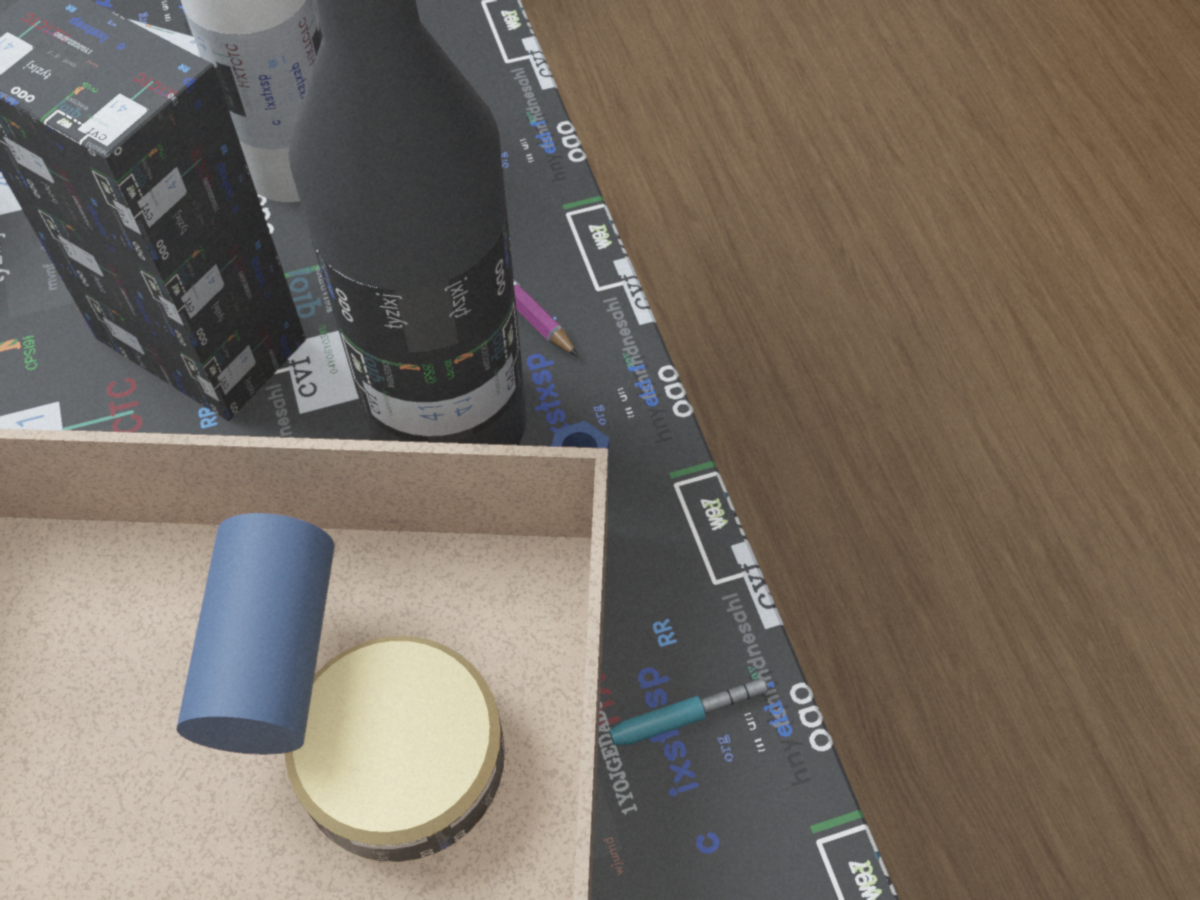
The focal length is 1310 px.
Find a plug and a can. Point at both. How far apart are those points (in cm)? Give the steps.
Plug: at (681, 714), depth ~ 54.7 cm
Can: at (398, 749), depth ~ 51.1 cm
Gap in the image plane ~ 11.3 cm
Depth gap = 54.7 - 51.1 = 3.6 cm
Straight-line distance = sqrt(gap in the image plane**2 + depth gap**2) = sqrt(11.3**2 + 3.6**2) = 11.9 cm
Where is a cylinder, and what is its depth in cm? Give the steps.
Position in the image: (258, 636)
Edges: (237, 752), (276, 514)
Apparent size = sqrt((276 - 237)**2 + (752 - 514)**2) = 241 px
Actual size ~ 9.2 cm
Distance = focal length * actual size / apparent size = 1310 * 9.2 / 241 = 50.0 cm
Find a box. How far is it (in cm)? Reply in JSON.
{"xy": [143, 198], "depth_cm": 50.4}
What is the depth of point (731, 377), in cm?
176.7
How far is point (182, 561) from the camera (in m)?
0.592
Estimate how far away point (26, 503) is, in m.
0.591
